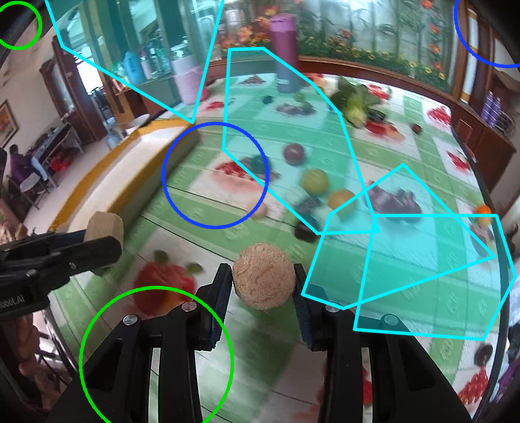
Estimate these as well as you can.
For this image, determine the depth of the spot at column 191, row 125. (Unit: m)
around 0.297 meters

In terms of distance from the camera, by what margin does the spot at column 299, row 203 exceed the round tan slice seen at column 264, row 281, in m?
around 0.101 meters

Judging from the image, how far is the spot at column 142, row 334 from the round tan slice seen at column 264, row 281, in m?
around 0.064 meters

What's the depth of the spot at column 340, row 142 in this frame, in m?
around 0.284 meters

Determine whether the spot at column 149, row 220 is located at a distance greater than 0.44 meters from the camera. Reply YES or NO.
NO

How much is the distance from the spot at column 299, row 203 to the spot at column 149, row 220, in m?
around 0.188 meters

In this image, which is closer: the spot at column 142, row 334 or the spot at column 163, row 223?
the spot at column 142, row 334

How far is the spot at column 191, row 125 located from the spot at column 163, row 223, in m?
around 0.174 meters

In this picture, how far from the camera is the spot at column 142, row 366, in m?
around 0.048 meters

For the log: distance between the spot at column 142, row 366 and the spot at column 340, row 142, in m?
around 0.340 meters

